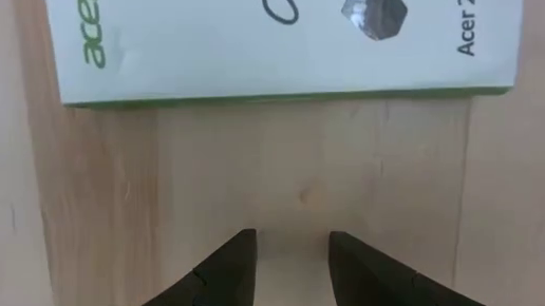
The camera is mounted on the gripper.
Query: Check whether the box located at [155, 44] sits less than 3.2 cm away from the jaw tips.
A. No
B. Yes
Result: A.
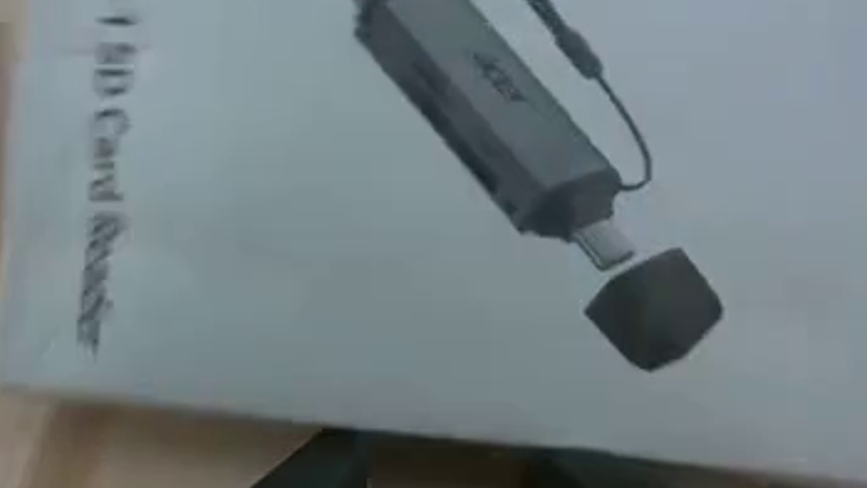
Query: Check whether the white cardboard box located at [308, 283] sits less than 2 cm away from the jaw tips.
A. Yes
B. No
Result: B.
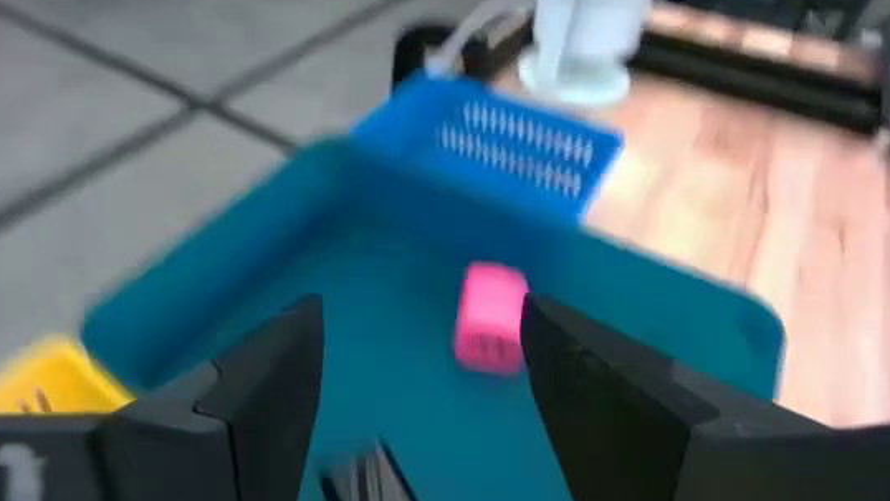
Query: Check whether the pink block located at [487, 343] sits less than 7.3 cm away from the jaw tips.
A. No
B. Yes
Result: A.
